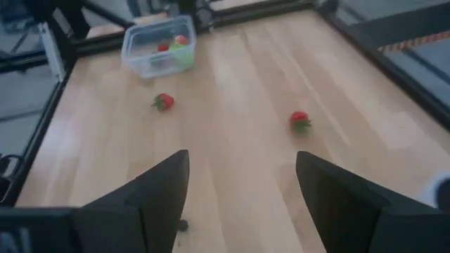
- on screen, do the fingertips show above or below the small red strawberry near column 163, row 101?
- below
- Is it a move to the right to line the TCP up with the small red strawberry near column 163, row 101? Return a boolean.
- false
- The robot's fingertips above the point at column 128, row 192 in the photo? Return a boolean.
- true
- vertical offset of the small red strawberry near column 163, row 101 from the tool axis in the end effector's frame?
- down by 0.066 m
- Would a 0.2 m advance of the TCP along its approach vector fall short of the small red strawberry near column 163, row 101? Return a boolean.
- true
